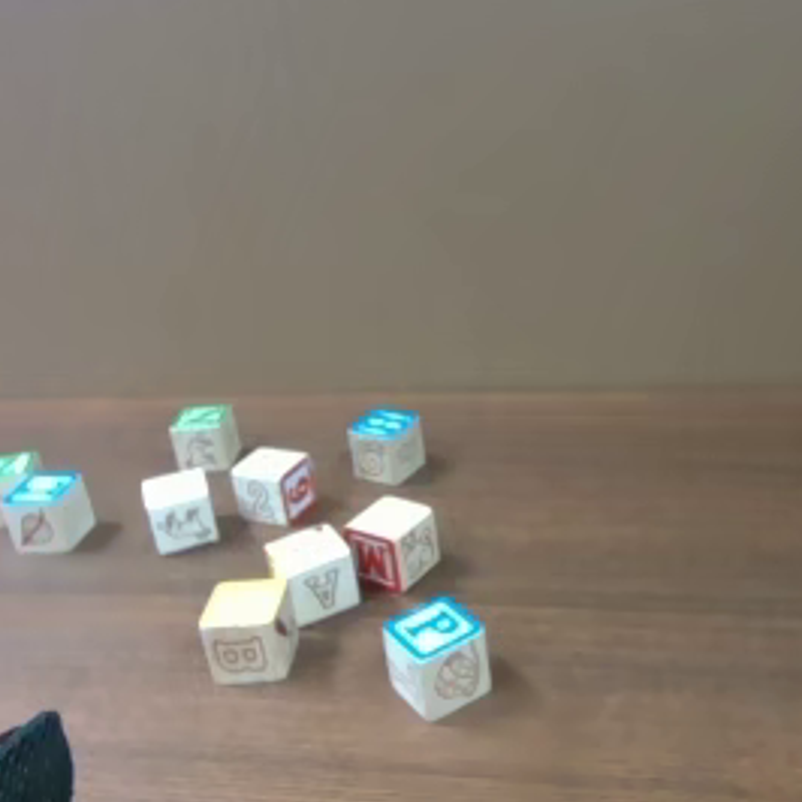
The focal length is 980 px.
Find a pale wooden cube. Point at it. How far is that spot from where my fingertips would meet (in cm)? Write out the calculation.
Where the fingertips would meet: pixel (540, 779), depth ≈ 9.5 cm
Pale wooden cube: pixel (245, 622), depth ≈ 38.6 cm
Forward = object depth - fingertip depth = 38.6 - 9.5 = 29.1 cm
Right of the fingertips ≈ -11.7 cm
Down from the fingertips ≈ 4.5 cm
Straight-line distance = √(forward² + right² + down²) = √(29.1² + (-11.7)² + 4.5²) = 31.7 cm
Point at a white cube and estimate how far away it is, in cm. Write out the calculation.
Location: (306, 556)
Edge pixels: (299, 531), (331, 616)
Size in pixels = √((331 - 299)² + (616 - 531)²) = 91 px
Real size ≈ 4.0 cm
Depth = focal length × real size / size in pixels = 980 × 4.0 / 91 = 43.1 cm
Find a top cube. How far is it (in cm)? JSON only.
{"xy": [387, 435], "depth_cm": 53.0}
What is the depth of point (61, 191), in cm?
62.3
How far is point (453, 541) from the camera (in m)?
0.484
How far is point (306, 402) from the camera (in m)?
0.649
